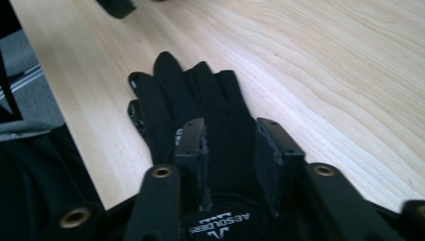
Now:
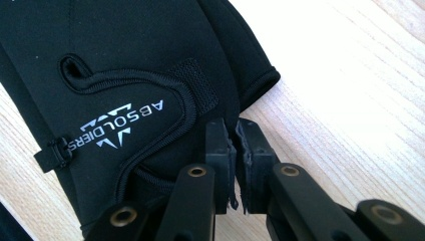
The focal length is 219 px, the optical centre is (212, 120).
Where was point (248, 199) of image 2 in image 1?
on the gripper
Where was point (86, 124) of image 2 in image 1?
[202, 219]
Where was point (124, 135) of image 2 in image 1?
[224, 231]
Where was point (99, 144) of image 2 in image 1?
[209, 233]
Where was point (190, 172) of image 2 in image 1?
on the gripper
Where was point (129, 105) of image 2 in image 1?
[229, 212]
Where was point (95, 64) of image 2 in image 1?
[211, 183]
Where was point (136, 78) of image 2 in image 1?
[235, 196]
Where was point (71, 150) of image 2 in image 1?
[189, 234]
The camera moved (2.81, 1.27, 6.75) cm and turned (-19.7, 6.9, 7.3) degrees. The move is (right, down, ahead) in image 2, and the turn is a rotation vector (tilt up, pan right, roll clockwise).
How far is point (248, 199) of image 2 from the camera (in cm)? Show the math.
Match in image 1: it moves with the camera, so can't triangulate
Depth ≈ 7.5 cm
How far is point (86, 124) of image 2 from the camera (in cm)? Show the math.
Match in image 1: (202, 219)
Lens distortion: small
Corrected for the turn = (202, 219) rotated by (19.7, -6.9, -7.3) degrees = (184, 140)
Shift in x = 184 - 86 = 98 px
Pixels from centre = 184 - 212 = -28 px
Depth = (focal length · move right - pixels from centre · move ahead) / shift = (219 · 2.81 - (-28) · 6.75) / 98 = (615.39 - (-189)) / 98 = 804.39 / 98 = 8.2 cm
